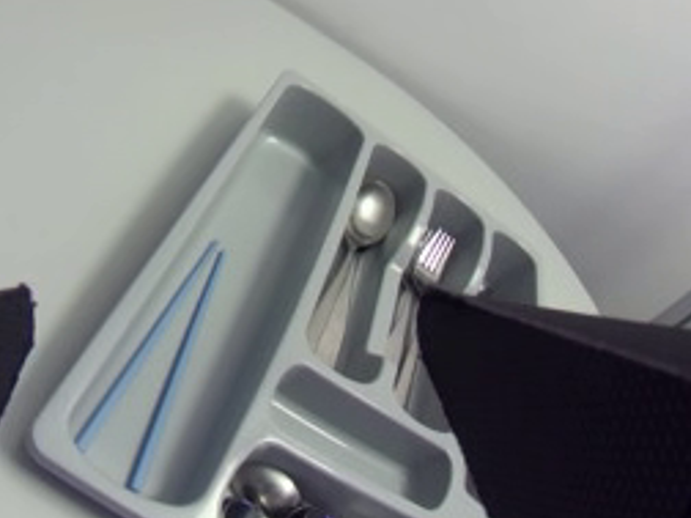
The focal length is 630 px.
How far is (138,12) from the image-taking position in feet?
1.69

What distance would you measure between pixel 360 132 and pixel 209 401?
25.5 centimetres

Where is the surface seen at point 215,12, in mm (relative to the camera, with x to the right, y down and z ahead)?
(-130, -252, 594)

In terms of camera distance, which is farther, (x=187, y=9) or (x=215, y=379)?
(x=187, y=9)

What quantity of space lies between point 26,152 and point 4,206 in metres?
0.05

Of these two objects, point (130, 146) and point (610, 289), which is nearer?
point (130, 146)

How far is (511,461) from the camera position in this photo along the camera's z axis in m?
0.08

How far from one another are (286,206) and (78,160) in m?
0.17

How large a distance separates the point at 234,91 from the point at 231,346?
0.839 feet

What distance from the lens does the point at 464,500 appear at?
35.3cm

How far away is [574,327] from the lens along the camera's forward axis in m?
0.07

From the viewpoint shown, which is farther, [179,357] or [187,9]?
[187,9]

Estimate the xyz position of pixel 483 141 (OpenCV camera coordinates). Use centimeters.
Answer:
(18.3, -14.7, 79.2)

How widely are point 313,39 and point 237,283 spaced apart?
38.2cm

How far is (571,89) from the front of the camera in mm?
726

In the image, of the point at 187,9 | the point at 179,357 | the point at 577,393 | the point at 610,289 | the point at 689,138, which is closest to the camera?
the point at 577,393

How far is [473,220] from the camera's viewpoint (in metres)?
0.53

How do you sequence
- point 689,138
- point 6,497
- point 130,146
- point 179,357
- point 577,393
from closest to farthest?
point 577,393 < point 6,497 < point 179,357 < point 130,146 < point 689,138

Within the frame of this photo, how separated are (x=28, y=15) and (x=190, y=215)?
249 millimetres

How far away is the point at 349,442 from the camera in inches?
14.40

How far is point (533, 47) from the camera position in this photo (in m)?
0.70

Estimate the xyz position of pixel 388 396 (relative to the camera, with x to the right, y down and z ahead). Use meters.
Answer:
(0.026, 0.081, 0.362)

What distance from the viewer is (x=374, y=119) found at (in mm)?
648
